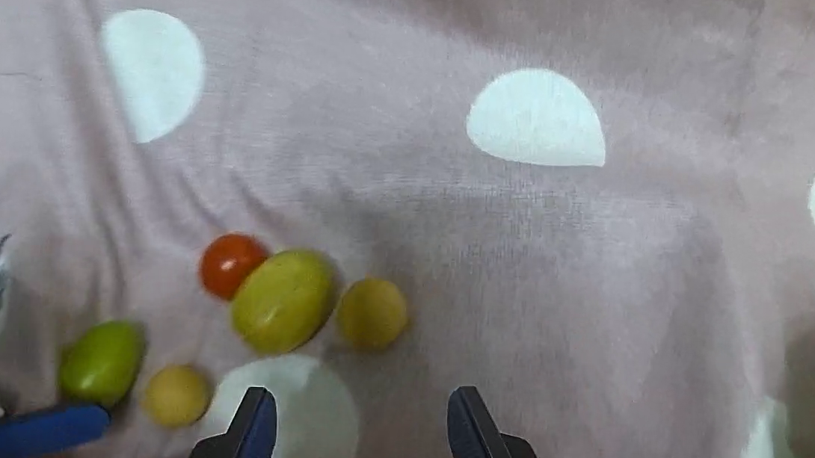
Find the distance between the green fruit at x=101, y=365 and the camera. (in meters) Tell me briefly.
0.178 m from the camera.
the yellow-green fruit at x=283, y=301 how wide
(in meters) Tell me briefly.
Best guess: 0.045 m.
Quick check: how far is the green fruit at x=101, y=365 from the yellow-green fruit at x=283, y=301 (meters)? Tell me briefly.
Approximately 0.091 m.
